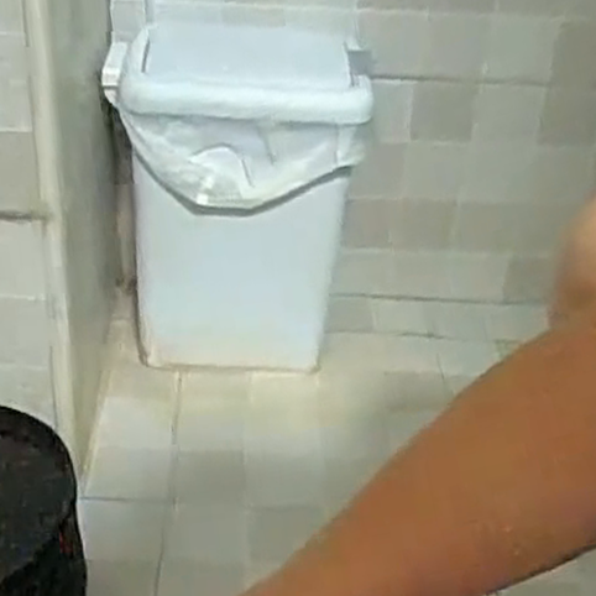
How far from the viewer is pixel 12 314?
2.792ft

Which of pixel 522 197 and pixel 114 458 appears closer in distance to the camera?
pixel 114 458

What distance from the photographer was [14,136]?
0.750 metres

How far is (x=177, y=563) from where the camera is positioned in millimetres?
879

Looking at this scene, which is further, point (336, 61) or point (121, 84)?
point (336, 61)

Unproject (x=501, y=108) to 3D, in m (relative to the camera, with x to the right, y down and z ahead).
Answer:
(0.244, -0.229, 1.189)

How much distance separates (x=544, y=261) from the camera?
51.00 inches

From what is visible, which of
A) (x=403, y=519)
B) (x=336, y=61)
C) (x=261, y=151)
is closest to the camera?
(x=403, y=519)

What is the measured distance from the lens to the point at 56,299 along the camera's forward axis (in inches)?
33.52

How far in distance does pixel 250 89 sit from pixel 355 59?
0.178 m

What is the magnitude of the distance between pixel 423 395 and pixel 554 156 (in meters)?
0.359

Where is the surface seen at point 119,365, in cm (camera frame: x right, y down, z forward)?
(-20.0, 7.5, 108.3)

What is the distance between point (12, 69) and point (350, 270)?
61.0 cm

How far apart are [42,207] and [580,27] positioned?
701 millimetres

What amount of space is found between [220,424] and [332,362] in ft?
0.537

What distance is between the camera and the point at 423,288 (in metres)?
1.284

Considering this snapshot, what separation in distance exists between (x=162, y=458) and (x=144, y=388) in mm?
103

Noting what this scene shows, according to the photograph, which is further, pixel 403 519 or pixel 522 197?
pixel 522 197

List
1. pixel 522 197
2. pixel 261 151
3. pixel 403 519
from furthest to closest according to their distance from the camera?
pixel 522 197
pixel 261 151
pixel 403 519

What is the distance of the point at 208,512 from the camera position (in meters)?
0.941

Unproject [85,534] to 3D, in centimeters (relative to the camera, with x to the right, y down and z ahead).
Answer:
(-19.2, 21.4, 87.9)

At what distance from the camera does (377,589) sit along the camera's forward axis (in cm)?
44.2

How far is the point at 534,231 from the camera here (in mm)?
1284
